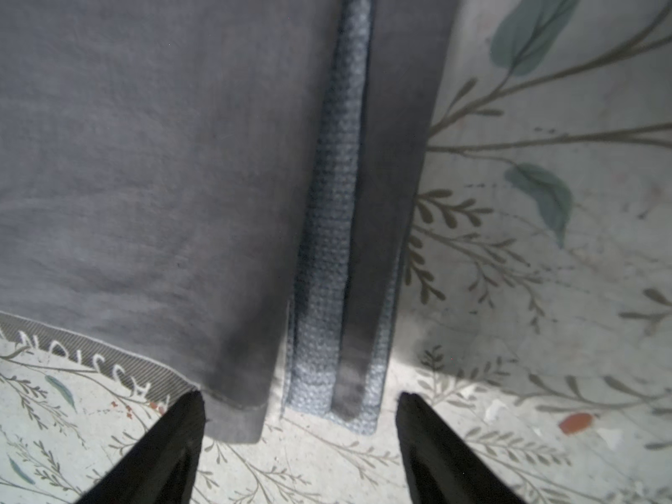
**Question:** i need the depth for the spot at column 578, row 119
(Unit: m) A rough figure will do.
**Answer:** about 0.09 meters

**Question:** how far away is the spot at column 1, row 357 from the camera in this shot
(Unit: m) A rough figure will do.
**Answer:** about 0.15 meters

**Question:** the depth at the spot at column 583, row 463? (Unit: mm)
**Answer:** about 116 millimeters

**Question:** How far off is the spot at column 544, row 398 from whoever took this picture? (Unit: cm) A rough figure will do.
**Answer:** about 11 centimeters

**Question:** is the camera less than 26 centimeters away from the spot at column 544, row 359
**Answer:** yes

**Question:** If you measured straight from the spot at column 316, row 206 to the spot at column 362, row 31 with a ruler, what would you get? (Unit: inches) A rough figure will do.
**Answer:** about 2 inches

